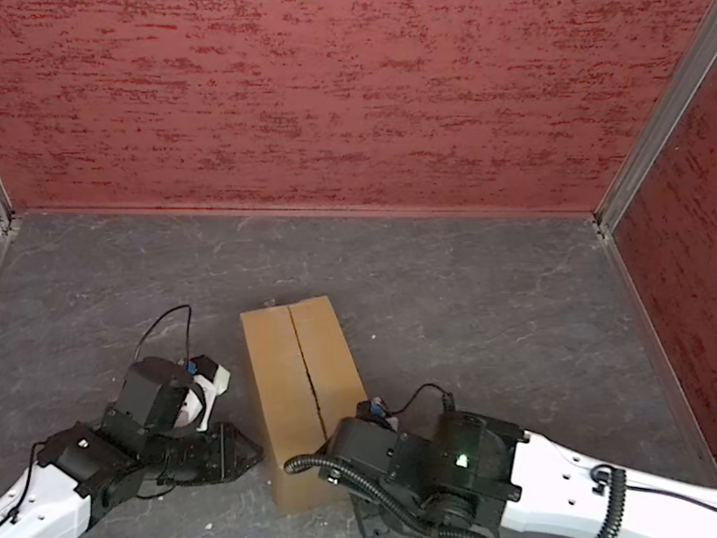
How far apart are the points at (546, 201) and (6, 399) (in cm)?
104.6
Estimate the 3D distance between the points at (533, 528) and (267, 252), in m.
0.775
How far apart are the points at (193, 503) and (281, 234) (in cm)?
52.5
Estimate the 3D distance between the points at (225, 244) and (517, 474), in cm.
80.0
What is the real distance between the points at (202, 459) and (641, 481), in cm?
42.8
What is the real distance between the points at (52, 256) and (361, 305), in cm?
57.0
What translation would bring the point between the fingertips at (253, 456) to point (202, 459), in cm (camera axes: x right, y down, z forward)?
-5.3, -2.4, -9.2
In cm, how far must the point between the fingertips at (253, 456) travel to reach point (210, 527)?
14.6
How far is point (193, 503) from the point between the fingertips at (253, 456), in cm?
15.4
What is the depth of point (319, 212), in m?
1.267
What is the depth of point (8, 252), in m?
1.205
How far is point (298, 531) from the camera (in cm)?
85.8
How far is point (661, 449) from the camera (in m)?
0.946
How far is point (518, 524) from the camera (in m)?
0.470
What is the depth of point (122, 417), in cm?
63.0
